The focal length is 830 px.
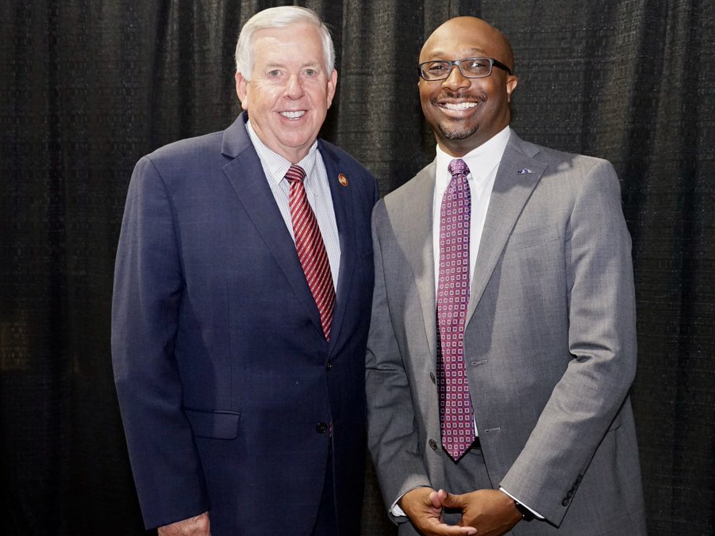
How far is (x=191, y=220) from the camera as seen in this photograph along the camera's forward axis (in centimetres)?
173

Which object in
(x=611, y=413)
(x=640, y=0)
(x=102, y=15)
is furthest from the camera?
(x=102, y=15)

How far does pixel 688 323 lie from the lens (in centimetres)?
255

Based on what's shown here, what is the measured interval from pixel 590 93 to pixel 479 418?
4.35 ft

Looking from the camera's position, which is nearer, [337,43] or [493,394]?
[493,394]

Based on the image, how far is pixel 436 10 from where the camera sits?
273 centimetres

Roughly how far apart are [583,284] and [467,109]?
18.8 inches

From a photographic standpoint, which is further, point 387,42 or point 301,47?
point 387,42

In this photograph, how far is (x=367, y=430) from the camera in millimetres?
1979

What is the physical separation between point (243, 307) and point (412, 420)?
0.50 meters

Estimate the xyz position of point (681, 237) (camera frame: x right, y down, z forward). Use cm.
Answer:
(99, -9, 254)

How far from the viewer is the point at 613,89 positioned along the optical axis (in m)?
2.60

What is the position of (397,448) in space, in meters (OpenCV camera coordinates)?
(0.09, 0.41, 1.89)

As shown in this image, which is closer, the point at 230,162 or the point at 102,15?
the point at 230,162

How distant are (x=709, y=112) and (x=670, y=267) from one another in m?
0.48

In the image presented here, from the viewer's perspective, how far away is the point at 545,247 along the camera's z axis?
172 cm

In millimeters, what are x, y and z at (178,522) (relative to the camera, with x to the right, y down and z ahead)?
(-365, 520, 1703)

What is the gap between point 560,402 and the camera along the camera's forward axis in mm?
1664

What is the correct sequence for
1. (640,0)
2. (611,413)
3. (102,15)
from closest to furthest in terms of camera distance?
(611,413)
(640,0)
(102,15)

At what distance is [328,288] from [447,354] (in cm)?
30

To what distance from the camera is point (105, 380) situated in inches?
121

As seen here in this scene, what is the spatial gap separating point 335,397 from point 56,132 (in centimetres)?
184

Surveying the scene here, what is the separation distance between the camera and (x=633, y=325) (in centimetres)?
169
